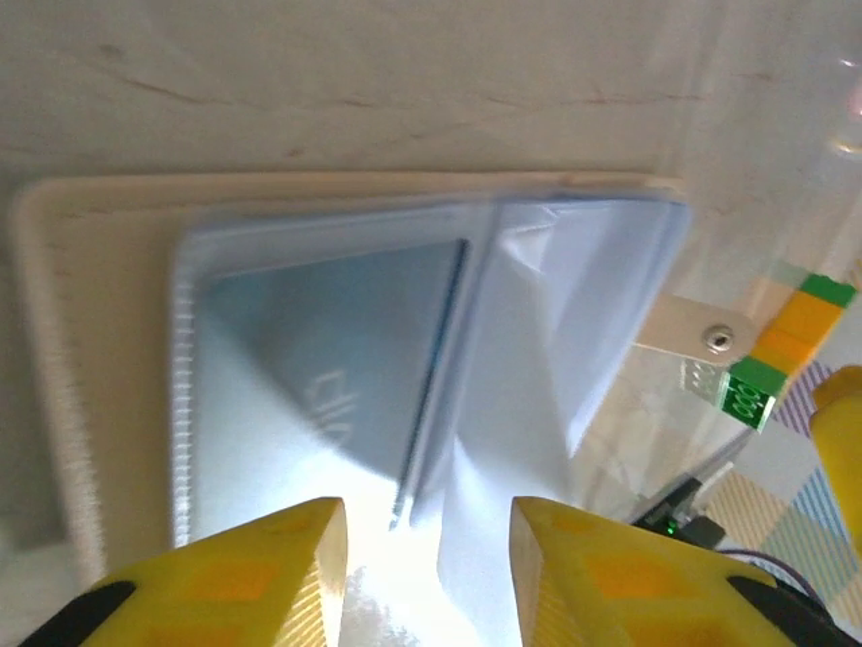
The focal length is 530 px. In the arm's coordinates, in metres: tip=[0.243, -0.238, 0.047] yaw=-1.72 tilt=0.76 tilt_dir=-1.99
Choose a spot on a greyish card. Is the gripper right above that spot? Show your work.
Greyish card: pixel (322, 356)
Spot straight below the gripper: (329, 430)
Offset right in the image ≈ 0.001 m
Offset up in the image ≈ 0.019 m
Image right, in the arm's axes = (cos(yaw), sin(yaw)) = (cos(-1.72), sin(-1.72)) = (-0.149, -0.989)
Image up, in the arm's axes = (-sin(yaw), cos(yaw)) = (0.989, -0.149)
Move = offset right × image right + offset up × image up = 0.001 × (-0.149, -0.989) + 0.019 × (0.989, -0.149) = (0.019, -0.004) m
Goal = tip + move = (0.243, -0.238) + (0.019, -0.004) = (0.262, -0.242) m
Length of the move = √(0.019² + (-0.004)²) = 0.019 m
Lined up (within 0.02 m)? 0.019 < 0.02, so yes
